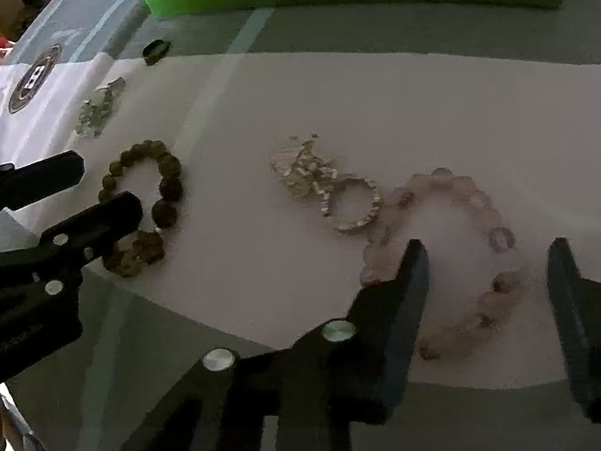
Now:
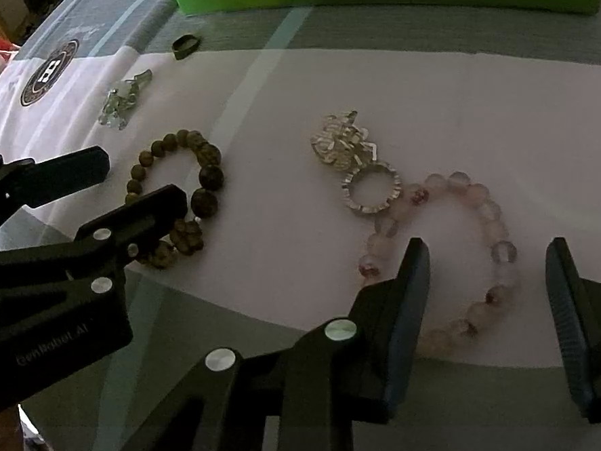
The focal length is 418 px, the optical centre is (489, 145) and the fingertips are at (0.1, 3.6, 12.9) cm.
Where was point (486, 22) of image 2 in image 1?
[438, 19]
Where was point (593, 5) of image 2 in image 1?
out of view
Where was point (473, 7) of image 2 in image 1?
[436, 3]
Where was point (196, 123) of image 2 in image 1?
[161, 133]
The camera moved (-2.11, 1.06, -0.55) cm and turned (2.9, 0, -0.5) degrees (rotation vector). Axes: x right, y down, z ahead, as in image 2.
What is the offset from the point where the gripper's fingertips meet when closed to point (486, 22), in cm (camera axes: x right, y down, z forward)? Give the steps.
Match in image 1: (438, 19)
Lens distortion: small
With the camera's turn undone = (438, 19) rotated by (-2.9, 0, 0.5) degrees = (440, 41)
Shift in x = 440 − 486 = -46 px
Pixels from centre = 440 − 489 = -49 px
Depth = (focal length × move right − pixels from centre × move ahead) / shift = (418 × (-2.11) − (-49) × (-0.55)) / (-46) = (-881.98 − 26.95) / (-46) = -908.93 / (-46) = 19.8 cm
Right of the camera ≈ -0.1 cm
Down from the camera ≈ -6.0 cm
From the fingertips = (right, down, depth) − fingertips = (-0.1, -6.0, 19.8) − (0.1, 3.6, 12.9) = (-0.2, -9.6, 6.9) cm
If I closed now, would that point be between the fingertips? no
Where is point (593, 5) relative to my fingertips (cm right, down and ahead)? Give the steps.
Match in image 1: out of view, so can't triangulate
Estimated depth ≈ 20.4 cm
Right of the camera ≈ 5.4 cm
Down from the camera ≈ -7.3 cm
From the fingertips = (right, down, depth) − fingertips = (5.4, -7.3, 20.4) − (0.1, 3.6, 12.9) = (5.3, -10.9, 7.5) cm
If I closed now, would that point be between the fingertips? no
